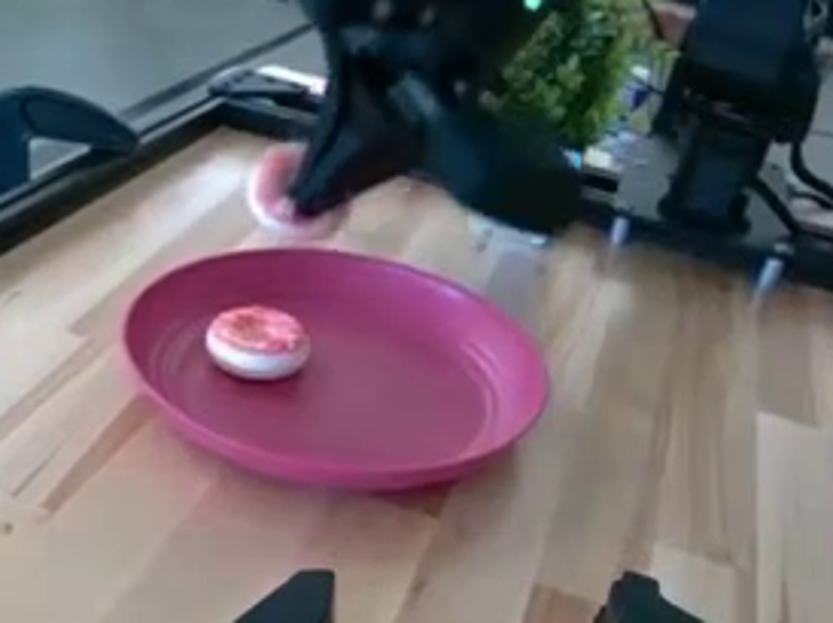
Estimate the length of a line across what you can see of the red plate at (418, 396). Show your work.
Physical span ~ 19.7 cm
Edge pixels: (126, 335), (546, 405)
Span in the image = sqrt((546 - 126)**2 + (405 - 335)**2) = 426 px
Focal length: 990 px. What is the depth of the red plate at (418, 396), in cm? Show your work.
Depth = focal length * physical span / span in the image = 990 * 19.7 / 426 = 45.8 cm
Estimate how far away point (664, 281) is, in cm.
65.7
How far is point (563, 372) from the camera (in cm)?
52.9
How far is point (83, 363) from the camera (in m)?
0.463
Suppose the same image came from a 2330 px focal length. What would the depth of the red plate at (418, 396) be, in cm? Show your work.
Depth = focal length * physical span / span in the image = 2330 * 19.7 / 426 = 107.7 cm
